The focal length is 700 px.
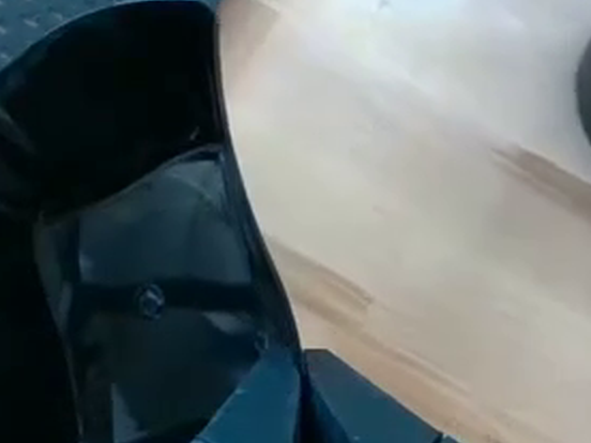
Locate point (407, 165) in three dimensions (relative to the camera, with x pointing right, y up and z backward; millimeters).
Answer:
(40, 20, -257)

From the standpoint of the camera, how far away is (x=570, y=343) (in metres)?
0.246

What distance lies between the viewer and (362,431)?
0.077 metres

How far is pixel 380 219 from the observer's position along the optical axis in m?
0.252

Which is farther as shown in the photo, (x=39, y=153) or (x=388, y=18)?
(x=388, y=18)

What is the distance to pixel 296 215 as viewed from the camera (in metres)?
0.251

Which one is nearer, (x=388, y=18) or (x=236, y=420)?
(x=236, y=420)

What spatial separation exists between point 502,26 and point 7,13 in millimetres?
183

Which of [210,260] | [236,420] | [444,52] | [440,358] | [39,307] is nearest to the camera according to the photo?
[236,420]

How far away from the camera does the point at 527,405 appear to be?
0.792ft

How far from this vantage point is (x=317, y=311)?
24.4 centimetres

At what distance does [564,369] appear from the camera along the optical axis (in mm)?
245

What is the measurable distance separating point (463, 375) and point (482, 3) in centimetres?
13.8

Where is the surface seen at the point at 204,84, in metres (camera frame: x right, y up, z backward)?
(-0.020, 0.029, -0.150)

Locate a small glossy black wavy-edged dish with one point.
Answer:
[69,294]

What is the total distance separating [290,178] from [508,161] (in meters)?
0.079

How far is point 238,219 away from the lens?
0.466 feet

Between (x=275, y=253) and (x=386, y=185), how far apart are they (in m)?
0.047
